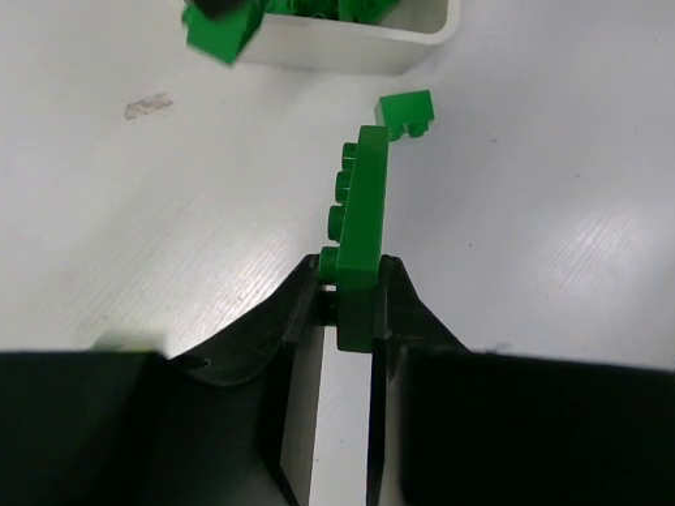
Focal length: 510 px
Prompt: The small dark green lego at (407, 111) width, in centimeters?
Response: 3.4 centimeters

Prompt: checking depth order, the white tray or the long dark green lego at (361, 223) nearer the camera?
Response: The long dark green lego

Prompt: What's the distance to the small dark green lego at (407, 111) from the camera position, in centimeters?
Response: 31.0 centimeters

